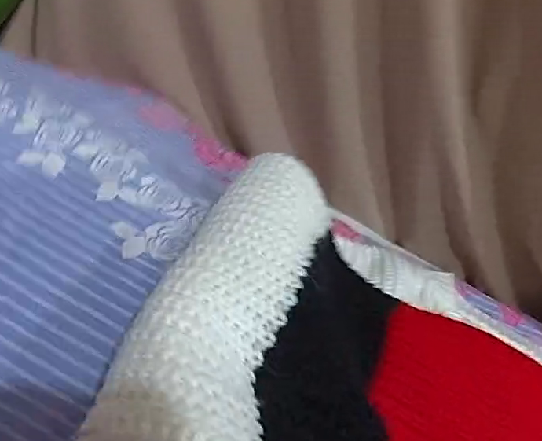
Q: Which one is farther, camera-wise: the spot at pixel (503, 9) or the spot at pixel (468, 121)?
A: spot at pixel (468, 121)
Q: Which one is farther, camera-wise: the spot at pixel (38, 383) or the spot at pixel (7, 216)?
A: spot at pixel (7, 216)
Q: Which one is farther, camera-wise: the spot at pixel (255, 72) or the spot at pixel (56, 223)?
A: spot at pixel (255, 72)
Q: Estimate the real-world distance between the spot at pixel (38, 383) and the spot at pixel (468, 121). Use m.
A: 0.276
